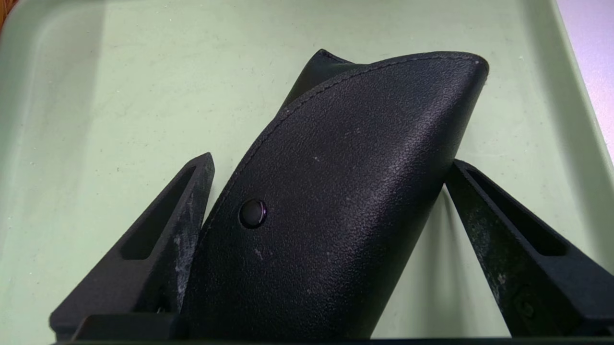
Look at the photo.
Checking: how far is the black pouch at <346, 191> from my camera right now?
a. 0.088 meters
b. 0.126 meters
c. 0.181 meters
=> a. 0.088 meters
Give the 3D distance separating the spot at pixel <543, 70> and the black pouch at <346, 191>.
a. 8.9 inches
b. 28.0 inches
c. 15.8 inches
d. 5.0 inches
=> d. 5.0 inches
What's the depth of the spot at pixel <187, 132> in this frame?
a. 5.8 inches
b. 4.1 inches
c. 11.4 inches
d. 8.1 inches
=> a. 5.8 inches
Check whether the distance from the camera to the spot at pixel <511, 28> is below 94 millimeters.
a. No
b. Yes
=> a. No
